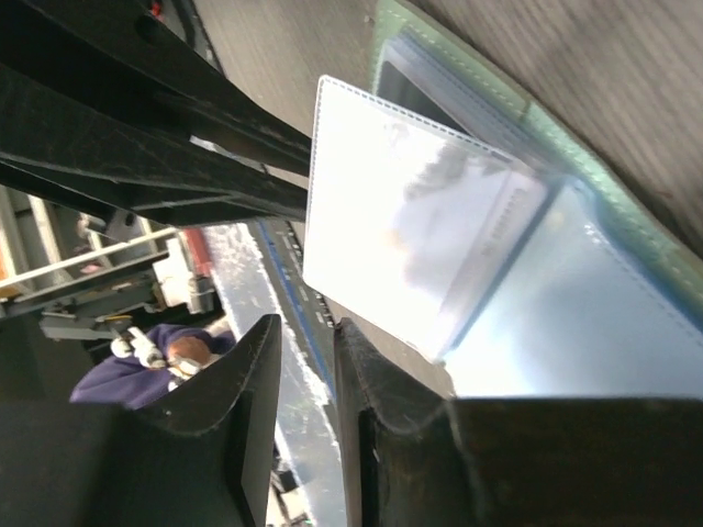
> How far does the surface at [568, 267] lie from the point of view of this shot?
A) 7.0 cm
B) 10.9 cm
B
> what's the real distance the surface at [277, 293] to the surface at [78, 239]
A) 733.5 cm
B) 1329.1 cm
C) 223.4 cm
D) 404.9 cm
D
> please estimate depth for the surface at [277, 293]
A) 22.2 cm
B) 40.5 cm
B
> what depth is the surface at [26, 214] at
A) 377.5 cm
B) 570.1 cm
A
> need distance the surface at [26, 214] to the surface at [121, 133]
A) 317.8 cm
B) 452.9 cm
B
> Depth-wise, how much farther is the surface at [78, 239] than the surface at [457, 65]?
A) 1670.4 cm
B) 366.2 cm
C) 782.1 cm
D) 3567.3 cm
B
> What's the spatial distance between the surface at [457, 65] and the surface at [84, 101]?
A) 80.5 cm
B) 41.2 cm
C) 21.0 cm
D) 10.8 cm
D
